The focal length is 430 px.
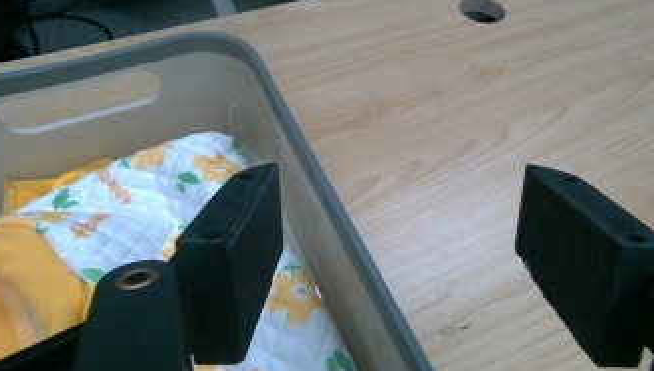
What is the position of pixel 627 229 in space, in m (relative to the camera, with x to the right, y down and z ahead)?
(0.050, 0.007, 0.068)

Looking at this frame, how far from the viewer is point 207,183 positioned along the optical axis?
0.798 ft

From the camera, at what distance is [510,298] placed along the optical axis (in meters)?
0.248

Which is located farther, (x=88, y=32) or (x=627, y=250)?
(x=88, y=32)

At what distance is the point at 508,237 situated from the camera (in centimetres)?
27.2

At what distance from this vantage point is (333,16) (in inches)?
16.55

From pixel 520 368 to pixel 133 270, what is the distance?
0.221m

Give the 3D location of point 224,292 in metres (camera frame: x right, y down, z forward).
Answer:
(-0.017, 0.018, 0.073)

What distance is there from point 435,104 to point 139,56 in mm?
218

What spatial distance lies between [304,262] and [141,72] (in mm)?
144

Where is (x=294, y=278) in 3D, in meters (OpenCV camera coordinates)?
(-0.016, 0.046, 0.217)

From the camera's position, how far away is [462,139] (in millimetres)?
323

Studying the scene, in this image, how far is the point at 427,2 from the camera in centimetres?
43.8

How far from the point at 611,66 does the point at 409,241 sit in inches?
10.96

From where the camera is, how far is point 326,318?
20.8 cm

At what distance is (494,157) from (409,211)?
84 mm

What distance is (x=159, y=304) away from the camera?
63mm

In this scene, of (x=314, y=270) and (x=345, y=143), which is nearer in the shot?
(x=314, y=270)

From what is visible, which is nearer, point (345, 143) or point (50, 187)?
point (50, 187)

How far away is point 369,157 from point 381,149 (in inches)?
0.49

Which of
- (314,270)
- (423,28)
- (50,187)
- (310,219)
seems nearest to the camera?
(310,219)

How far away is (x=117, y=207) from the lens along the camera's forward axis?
9.67 inches

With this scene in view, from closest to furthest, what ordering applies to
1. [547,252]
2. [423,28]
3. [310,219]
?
[547,252], [310,219], [423,28]
